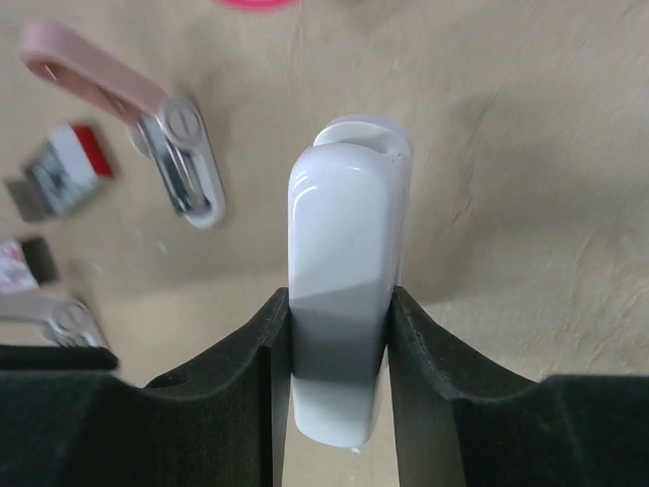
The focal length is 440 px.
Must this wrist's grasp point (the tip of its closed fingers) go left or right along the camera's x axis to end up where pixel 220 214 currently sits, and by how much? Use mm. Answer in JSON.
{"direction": "left", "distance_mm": 61}

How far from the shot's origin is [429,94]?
17.3 cm

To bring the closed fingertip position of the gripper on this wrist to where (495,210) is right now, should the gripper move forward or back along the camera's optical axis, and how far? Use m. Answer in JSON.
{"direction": "forward", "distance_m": 0.023}

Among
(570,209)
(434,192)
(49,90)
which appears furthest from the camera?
(49,90)

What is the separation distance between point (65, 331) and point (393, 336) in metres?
0.285

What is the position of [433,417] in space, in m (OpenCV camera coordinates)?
(0.017, 0.028, 0.069)

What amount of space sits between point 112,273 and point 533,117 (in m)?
0.275

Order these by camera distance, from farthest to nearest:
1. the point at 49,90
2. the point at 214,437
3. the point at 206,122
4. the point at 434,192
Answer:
the point at 49,90 > the point at 206,122 > the point at 434,192 > the point at 214,437

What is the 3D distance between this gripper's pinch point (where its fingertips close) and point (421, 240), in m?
0.059

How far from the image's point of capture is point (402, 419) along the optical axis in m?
0.106

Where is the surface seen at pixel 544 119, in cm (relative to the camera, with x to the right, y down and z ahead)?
(8.0, -4.5, 15.6)

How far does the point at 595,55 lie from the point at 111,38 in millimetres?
238

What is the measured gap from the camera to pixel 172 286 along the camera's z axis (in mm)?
280

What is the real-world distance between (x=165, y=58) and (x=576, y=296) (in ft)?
0.738

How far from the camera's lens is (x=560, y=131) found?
6.07 inches

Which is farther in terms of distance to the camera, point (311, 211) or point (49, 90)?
point (49, 90)

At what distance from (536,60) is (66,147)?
255 millimetres

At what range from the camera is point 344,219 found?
10.4cm

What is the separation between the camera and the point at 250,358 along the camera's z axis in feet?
0.279

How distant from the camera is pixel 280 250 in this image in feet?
0.756

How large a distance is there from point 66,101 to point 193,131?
0.373 feet

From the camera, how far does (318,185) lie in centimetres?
10.1

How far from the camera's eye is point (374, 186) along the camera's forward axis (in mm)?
99

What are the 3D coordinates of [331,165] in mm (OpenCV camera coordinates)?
(2, -17, 99)

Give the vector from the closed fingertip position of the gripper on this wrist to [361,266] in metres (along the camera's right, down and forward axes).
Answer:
(0.003, -0.012, -0.041)

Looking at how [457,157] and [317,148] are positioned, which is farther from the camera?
[457,157]

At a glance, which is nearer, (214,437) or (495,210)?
(214,437)
